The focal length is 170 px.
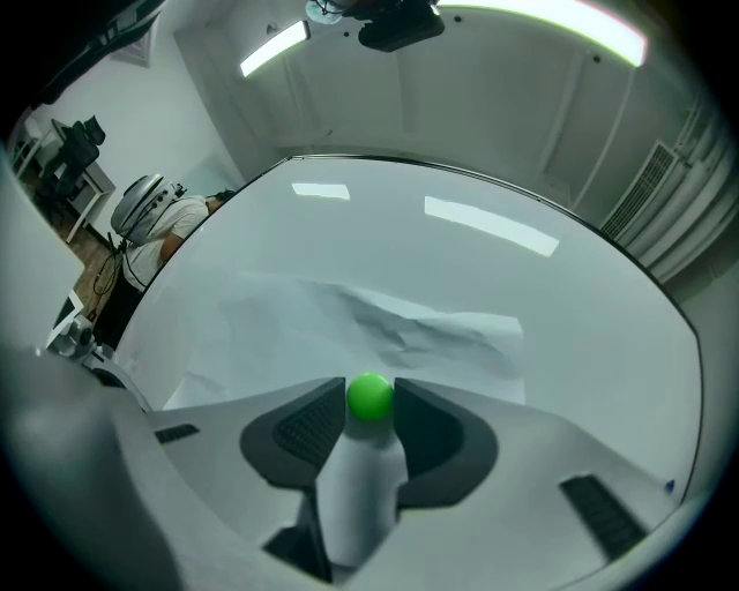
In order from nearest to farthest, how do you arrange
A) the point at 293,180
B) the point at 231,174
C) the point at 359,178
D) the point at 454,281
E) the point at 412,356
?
the point at 412,356 < the point at 454,281 < the point at 359,178 < the point at 293,180 < the point at 231,174

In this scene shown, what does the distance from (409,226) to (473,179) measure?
0.165m

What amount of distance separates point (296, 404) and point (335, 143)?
2.918m

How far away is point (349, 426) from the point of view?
9.6cm

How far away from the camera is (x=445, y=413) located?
2.37 inches

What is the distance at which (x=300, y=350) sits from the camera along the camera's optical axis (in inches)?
5.03

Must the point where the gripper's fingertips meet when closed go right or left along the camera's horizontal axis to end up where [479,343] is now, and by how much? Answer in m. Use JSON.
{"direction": "right", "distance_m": 0.083}

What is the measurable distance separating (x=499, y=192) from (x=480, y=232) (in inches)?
4.44

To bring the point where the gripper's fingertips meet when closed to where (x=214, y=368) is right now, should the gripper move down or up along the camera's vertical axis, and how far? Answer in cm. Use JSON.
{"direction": "down", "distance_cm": 2.3}

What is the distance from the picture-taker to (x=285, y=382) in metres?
0.116

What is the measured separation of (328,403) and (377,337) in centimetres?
5.6

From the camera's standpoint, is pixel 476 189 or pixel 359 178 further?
pixel 359 178

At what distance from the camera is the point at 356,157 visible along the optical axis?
1.053 feet

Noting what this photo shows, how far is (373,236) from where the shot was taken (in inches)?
7.14

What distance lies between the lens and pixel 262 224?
23.6 cm

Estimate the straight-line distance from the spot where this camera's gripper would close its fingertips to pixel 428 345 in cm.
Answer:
5.0

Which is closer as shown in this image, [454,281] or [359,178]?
[454,281]

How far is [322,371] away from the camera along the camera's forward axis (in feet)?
0.386

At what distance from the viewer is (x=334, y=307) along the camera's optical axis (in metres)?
0.142

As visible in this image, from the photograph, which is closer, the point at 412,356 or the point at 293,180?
the point at 412,356

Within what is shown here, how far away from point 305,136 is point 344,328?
325.9 centimetres

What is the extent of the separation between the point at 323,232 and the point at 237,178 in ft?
10.559

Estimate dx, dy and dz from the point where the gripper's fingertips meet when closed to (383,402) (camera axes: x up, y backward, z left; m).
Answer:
(-0.020, 0.003, -0.016)

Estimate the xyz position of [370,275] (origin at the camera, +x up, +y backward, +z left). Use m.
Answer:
(0.015, -0.156, 0.000)

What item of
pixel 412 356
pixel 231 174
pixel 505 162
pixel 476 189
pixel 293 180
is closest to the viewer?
pixel 412 356

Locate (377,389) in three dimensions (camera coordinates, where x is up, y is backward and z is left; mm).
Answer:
(-65, -106, -4)

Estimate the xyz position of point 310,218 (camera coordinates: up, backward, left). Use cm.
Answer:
(9.8, -21.8, 8.1)
